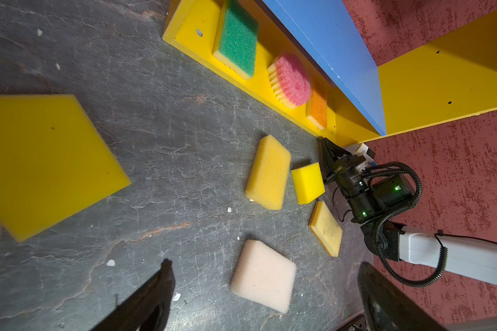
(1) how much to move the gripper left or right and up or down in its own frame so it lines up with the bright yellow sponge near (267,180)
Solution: 0.2 in to the right, 3.0 in down
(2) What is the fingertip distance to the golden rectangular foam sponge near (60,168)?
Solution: 6.5 in
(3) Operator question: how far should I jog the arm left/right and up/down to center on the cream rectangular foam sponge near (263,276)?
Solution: 0.1 in to the left, 6.9 in down
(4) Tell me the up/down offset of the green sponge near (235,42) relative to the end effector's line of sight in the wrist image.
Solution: 4.7 in up
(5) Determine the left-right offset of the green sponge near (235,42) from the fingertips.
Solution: 1.8 in to the left
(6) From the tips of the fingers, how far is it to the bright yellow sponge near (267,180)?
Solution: 8.9 in
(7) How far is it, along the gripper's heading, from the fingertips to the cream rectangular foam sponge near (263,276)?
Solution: 4.8 in
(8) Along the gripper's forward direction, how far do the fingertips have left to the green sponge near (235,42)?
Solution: 11.7 in
